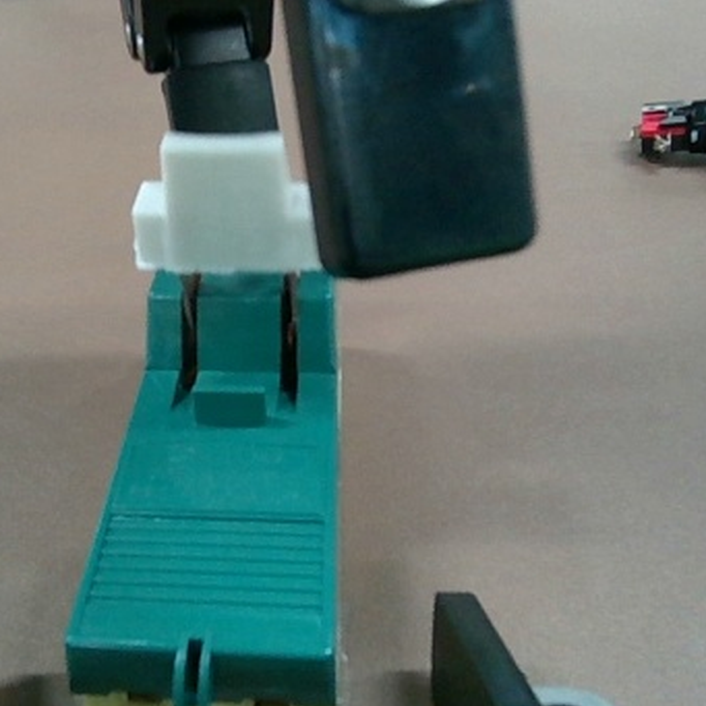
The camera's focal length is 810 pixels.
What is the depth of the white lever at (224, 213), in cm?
16.9
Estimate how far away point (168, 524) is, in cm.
14.2
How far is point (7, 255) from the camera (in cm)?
29.1
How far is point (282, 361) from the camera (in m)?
0.175
